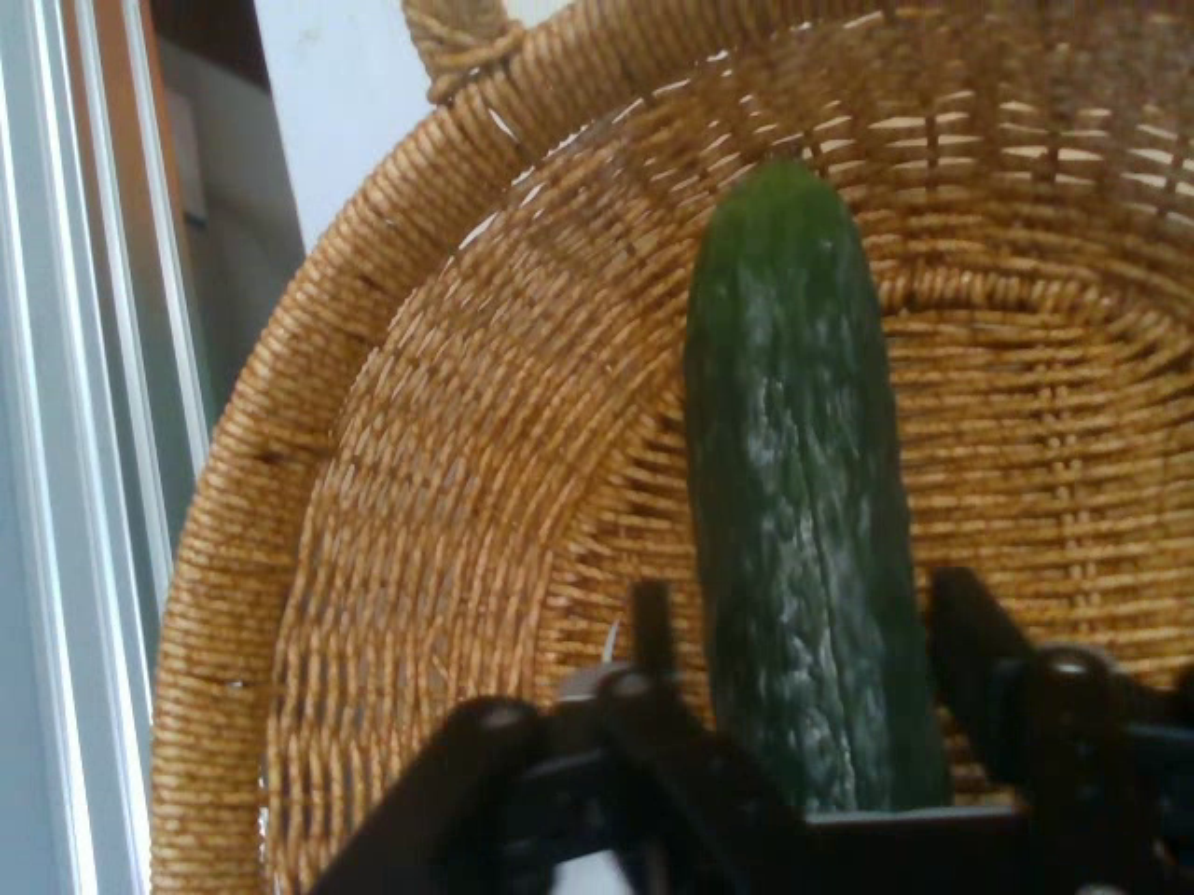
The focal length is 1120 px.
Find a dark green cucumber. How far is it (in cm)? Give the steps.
Position in the image: (797, 502)
Endpoints: (693, 508), (899, 477)
Span in the image = √((899 − 693)² + (508 − 477)²) = 208 px
Real span ≈ 3.5 cm
Depth = focal length × real span / span in the image = 1120 × 3.5 / 208 = 18.8 cm
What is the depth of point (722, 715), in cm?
18.5
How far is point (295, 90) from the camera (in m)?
0.329
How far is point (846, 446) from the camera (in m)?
0.184
